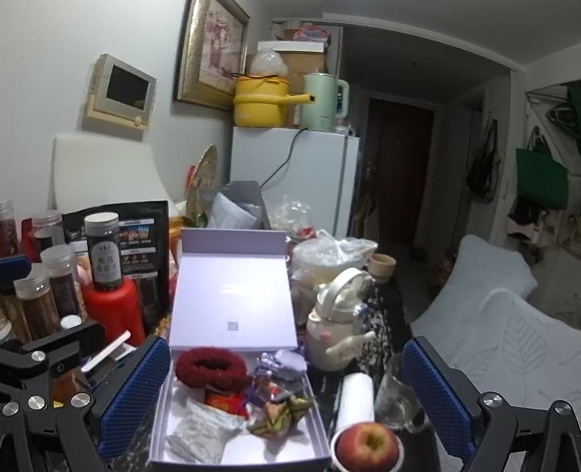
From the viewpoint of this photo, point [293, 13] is 55.1 inches away.
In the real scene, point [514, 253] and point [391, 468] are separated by 30.2 inches, point to point.
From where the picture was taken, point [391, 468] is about 9.8 inches away.
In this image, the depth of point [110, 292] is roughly 15.5 inches.
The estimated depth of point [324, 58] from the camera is 45.3 inches.
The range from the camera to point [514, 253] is 27.7 inches.
